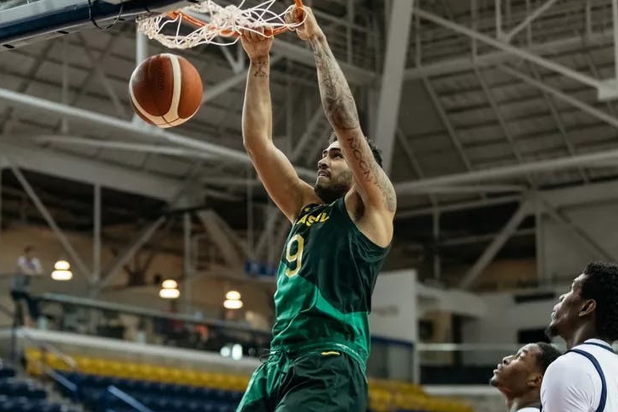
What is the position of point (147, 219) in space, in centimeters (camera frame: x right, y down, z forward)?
(-328, 28, 2756)

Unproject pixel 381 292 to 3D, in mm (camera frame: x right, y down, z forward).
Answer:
(1434, 1694, 26936)

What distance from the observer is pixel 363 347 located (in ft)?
15.1

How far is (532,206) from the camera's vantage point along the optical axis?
2801cm

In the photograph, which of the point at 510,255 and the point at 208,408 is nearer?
the point at 208,408

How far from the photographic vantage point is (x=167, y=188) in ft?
89.1

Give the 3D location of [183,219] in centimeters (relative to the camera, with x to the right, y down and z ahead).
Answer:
(-260, 29, 2820)

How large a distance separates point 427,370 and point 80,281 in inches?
288

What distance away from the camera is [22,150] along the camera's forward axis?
79.7 ft

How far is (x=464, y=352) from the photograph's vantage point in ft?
86.6

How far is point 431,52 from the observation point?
81.7ft

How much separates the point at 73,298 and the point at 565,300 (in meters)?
16.7

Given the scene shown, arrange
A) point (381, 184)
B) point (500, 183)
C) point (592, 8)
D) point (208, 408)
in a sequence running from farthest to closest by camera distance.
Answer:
1. point (500, 183)
2. point (592, 8)
3. point (208, 408)
4. point (381, 184)

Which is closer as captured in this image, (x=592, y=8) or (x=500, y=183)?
(x=592, y=8)

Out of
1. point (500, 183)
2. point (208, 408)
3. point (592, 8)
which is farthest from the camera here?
point (500, 183)

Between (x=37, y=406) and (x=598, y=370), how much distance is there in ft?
42.5

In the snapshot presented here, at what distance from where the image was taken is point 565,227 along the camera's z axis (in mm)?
27746

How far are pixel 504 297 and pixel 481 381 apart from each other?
2841 millimetres

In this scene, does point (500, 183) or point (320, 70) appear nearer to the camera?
point (320, 70)

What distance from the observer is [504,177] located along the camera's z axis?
26899 millimetres

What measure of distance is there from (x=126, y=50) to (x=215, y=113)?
106 inches

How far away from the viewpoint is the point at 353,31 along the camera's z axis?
24884mm

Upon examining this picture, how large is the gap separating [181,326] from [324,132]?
5.16 m
